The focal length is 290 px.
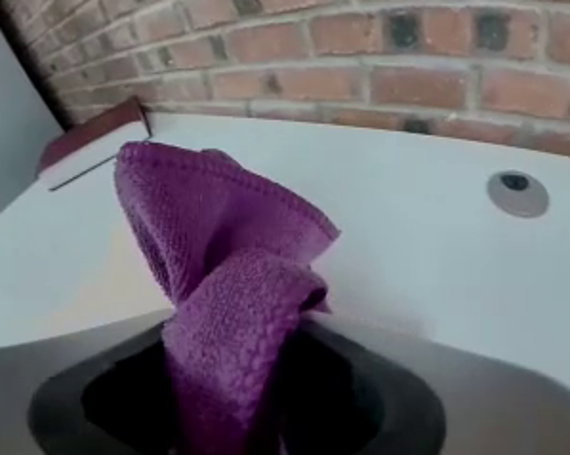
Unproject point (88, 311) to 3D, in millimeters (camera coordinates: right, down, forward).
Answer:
(-195, 95, 254)

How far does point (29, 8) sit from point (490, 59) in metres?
0.994

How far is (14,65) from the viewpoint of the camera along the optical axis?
20.76 inches

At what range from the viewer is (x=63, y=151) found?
1.384 feet

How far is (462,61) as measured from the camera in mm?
245

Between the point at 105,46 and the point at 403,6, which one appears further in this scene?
the point at 105,46

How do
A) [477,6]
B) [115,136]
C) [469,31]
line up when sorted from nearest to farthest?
1. [477,6]
2. [469,31]
3. [115,136]

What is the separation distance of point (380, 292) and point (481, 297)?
7.5 cm

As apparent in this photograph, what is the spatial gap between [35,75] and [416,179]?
1211mm

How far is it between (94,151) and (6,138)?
536 mm

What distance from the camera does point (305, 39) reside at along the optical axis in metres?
0.295

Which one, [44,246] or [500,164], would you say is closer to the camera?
[500,164]

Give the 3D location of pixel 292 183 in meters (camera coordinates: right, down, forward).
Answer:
(0.009, -0.048, 0.314)

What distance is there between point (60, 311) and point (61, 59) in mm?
727

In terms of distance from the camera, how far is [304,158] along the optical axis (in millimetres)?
335

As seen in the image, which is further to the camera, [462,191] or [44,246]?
[44,246]

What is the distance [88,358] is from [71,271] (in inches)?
12.09

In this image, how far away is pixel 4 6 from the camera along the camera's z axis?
1.494 feet

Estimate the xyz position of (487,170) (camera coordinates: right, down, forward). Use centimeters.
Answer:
(20.6, -4.9, 26.4)

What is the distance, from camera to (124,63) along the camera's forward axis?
1.516 ft

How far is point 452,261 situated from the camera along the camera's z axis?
22.1 centimetres

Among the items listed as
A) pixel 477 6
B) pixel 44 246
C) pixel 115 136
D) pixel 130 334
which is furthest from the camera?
pixel 115 136

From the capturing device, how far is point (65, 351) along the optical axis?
0.213 feet
